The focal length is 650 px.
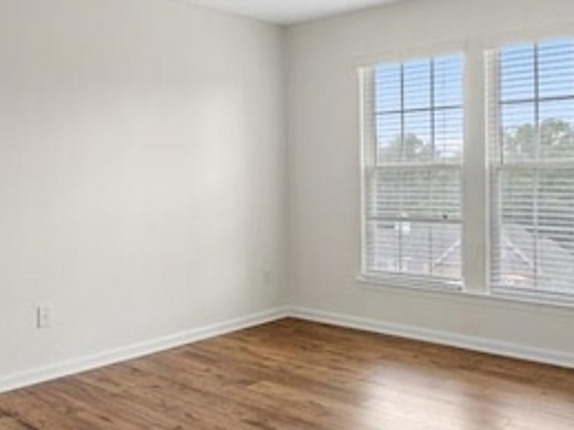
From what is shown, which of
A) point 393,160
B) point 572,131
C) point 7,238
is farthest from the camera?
point 393,160

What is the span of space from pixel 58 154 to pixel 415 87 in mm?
2745

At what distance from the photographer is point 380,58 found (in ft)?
17.2

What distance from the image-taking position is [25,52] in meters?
3.79

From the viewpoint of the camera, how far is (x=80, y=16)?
411cm

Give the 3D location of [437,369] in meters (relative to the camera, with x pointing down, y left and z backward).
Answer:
(0.97, -0.93, -4.44)

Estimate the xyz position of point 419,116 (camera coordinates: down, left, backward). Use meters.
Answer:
(-0.77, -0.97, -5.16)

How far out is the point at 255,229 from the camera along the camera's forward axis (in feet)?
18.4

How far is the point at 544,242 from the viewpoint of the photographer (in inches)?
184

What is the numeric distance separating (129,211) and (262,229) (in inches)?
58.0

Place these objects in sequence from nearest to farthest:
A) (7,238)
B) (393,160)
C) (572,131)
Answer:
(7,238)
(572,131)
(393,160)

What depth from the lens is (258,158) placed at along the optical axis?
561 centimetres

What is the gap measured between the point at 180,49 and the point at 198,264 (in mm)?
1669

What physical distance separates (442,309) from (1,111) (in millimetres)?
3420

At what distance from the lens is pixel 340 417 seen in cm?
352

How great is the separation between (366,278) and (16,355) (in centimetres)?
282

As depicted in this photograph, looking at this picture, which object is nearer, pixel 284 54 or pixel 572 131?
pixel 572 131

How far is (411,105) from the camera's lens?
519 centimetres

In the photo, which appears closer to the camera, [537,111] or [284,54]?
[537,111]

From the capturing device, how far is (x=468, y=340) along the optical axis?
4964mm

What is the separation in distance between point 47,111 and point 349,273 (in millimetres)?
2819

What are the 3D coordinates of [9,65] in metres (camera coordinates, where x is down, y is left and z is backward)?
(-0.92, 1.69, -3.71)
